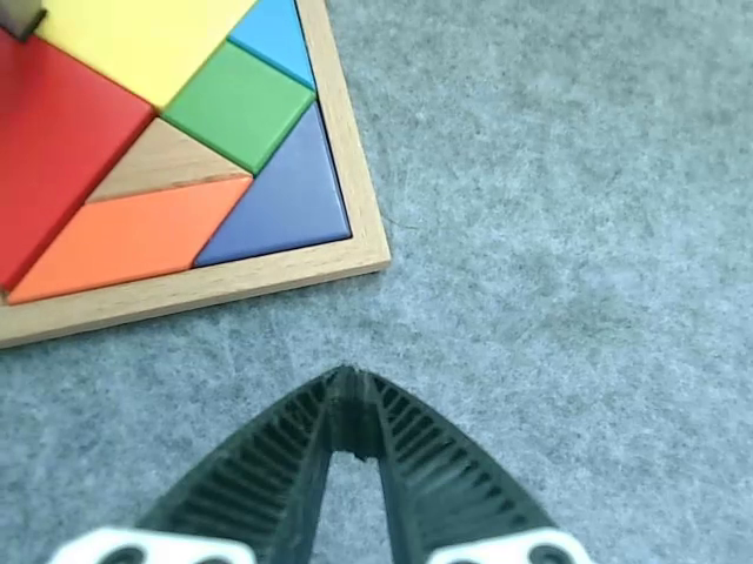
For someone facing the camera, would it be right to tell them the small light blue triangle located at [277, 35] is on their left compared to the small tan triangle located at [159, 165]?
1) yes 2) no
1
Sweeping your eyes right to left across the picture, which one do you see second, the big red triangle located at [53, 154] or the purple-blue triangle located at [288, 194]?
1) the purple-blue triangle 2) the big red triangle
2
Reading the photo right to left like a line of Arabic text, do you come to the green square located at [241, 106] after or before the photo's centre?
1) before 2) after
2
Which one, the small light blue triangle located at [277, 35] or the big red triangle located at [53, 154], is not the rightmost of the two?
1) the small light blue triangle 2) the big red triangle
2
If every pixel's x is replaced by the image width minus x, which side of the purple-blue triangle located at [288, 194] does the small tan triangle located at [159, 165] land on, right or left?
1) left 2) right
2
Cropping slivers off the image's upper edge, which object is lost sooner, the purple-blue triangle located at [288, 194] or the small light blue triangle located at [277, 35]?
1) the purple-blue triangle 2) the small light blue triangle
2
